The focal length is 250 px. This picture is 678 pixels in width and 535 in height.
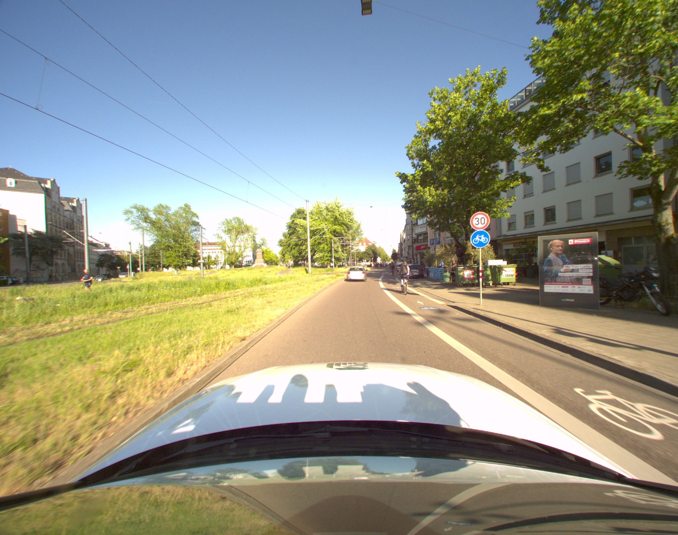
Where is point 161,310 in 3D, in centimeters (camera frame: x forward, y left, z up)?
(912, 655, -160)

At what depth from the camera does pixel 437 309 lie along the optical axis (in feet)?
28.2

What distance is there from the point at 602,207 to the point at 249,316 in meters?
25.5

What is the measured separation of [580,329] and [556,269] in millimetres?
3625

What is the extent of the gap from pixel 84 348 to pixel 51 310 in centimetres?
676

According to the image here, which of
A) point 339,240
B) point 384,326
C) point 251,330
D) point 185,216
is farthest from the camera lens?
point 185,216

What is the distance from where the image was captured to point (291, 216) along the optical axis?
221 feet

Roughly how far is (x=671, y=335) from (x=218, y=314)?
406 inches

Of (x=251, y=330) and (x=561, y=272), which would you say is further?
(x=561, y=272)

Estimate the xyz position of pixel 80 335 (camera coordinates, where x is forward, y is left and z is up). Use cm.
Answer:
(545, 566, -148)

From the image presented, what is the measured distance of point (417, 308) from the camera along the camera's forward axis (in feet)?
29.3

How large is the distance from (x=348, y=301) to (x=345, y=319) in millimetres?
3491

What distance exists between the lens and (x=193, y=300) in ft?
39.7

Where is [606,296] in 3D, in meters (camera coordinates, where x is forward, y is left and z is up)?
(8.09, -8.38, -0.95)

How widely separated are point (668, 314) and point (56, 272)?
324ft

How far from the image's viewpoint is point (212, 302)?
35.8 ft

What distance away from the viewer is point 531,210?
79.4 feet

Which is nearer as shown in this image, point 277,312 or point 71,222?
point 277,312

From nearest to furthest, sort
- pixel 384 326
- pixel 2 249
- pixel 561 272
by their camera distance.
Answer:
pixel 384 326
pixel 561 272
pixel 2 249

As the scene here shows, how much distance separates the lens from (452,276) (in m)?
17.5

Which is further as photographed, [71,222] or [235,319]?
[71,222]

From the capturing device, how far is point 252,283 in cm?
1904

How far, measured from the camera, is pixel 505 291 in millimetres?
12373
